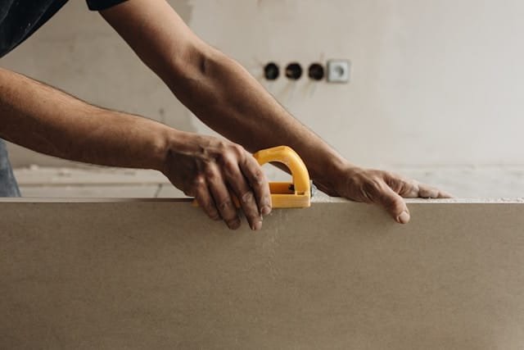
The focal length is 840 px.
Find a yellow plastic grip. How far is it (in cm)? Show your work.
Pixel: (285, 188)
Edges: (258, 152), (310, 205)
Apparent size = √((310 - 258)² + (205 - 152)²) = 74 px
Actual size ≈ 9.5 cm
Distance from the camera = focal length · actual size / apparent size = 840 · 9.5 / 74 = 107.8 cm
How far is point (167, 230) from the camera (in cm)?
109.3
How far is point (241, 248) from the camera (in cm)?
109.9
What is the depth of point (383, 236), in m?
1.097
